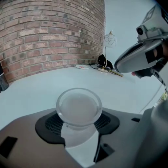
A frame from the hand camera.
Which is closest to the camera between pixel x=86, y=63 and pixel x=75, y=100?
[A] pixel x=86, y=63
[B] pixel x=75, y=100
[B] pixel x=75, y=100
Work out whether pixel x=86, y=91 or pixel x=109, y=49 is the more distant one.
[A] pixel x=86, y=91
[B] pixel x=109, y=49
[B] pixel x=109, y=49
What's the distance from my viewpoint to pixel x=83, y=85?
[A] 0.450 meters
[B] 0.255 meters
[B] 0.255 meters
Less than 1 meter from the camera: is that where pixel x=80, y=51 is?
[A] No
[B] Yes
[B] Yes
